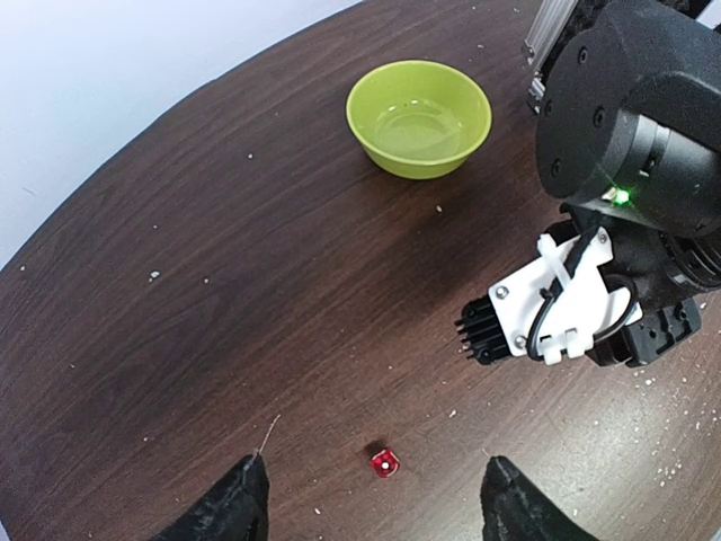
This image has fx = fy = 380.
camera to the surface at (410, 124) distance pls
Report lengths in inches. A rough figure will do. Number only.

12

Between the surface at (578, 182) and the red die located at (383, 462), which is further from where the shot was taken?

red die located at (383, 462)

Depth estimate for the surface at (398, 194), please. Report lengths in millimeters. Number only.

308

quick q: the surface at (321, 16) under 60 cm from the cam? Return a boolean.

true

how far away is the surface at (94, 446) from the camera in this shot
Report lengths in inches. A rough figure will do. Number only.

10

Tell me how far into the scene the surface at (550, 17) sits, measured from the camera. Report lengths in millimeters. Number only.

241

